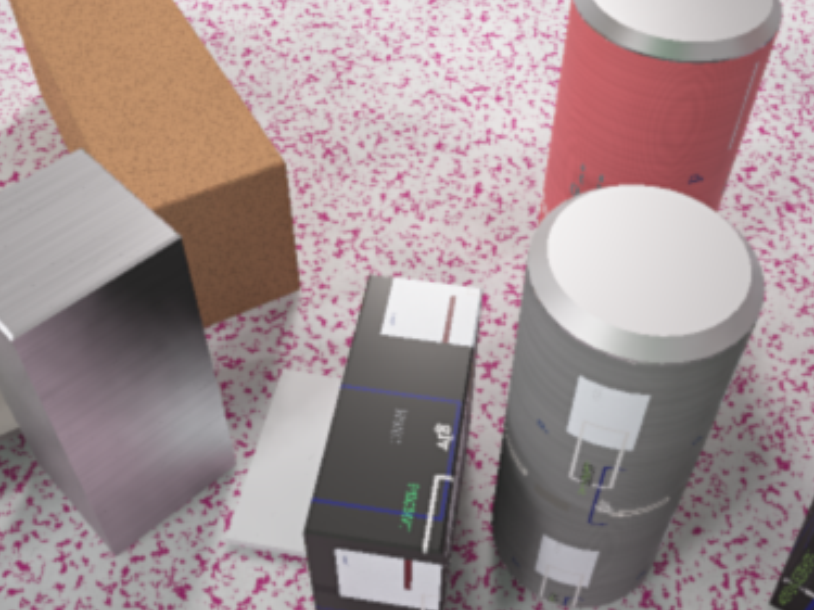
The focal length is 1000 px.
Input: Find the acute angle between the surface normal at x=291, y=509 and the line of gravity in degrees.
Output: 0°.
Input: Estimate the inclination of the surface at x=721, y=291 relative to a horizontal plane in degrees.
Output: 0°.
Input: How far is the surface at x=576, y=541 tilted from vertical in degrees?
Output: 0°.
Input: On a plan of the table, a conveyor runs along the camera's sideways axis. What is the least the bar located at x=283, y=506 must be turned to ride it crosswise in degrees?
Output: 11°.
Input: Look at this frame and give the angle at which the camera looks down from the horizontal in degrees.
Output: 51°.
